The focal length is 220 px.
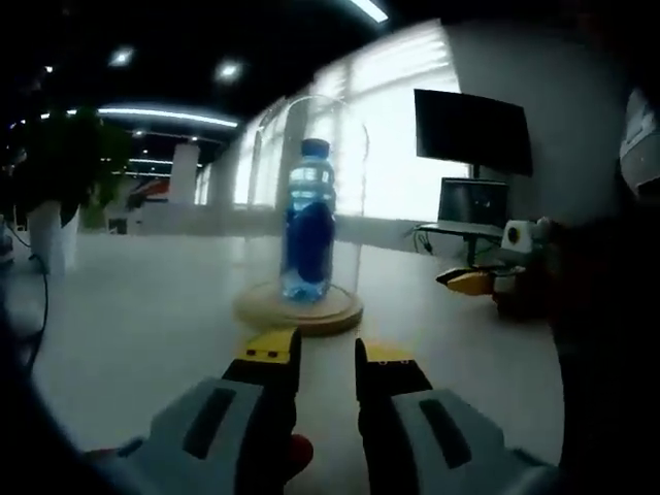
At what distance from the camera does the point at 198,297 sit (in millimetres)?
262

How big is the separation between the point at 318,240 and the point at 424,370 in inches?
7.40

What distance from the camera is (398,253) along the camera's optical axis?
0.927m

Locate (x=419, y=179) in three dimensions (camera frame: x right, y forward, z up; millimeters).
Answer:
(580, 1368, 410)

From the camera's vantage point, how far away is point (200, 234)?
95.6 centimetres

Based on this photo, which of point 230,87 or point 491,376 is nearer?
point 491,376

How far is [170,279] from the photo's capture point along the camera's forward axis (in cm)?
30.4

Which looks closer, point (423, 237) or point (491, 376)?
point (491, 376)

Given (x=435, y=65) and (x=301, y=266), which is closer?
(x=301, y=266)

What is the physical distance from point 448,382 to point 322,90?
2.791 metres

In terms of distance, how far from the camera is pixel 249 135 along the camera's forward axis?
3.611m

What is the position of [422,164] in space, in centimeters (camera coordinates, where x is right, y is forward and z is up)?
(60.4, 134.4, 51.7)

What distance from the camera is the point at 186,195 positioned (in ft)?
13.273

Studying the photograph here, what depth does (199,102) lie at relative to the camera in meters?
2.578

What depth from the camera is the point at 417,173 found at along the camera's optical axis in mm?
1377

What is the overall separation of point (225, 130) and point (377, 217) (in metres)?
4.186

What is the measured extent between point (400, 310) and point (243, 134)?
4.586 meters
